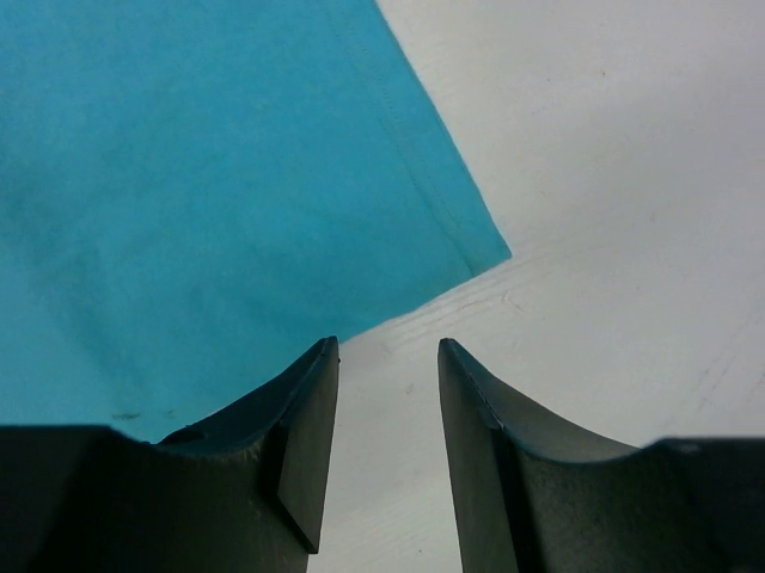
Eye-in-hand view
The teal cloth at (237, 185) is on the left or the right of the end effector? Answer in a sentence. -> To grasp the teal cloth at (237, 185), the jaws have to slide left.
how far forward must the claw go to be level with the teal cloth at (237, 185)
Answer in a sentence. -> The remaining forward travel before the fingers are even with the teal cloth at (237, 185) is 2.9 inches.
